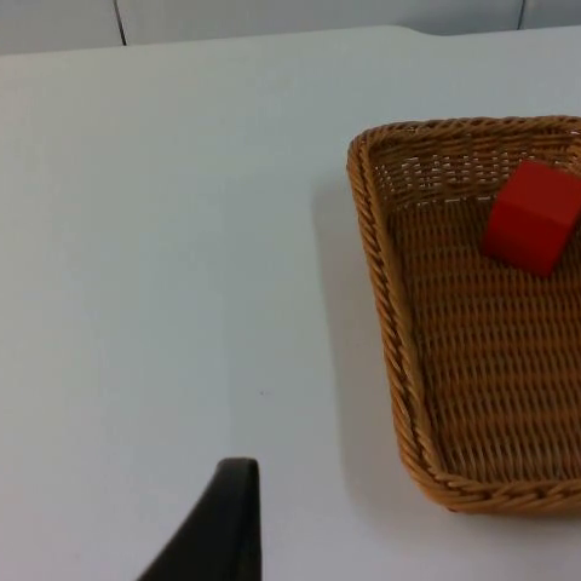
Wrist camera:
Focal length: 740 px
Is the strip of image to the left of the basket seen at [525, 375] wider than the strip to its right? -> Yes.
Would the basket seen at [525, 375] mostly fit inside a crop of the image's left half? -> No.
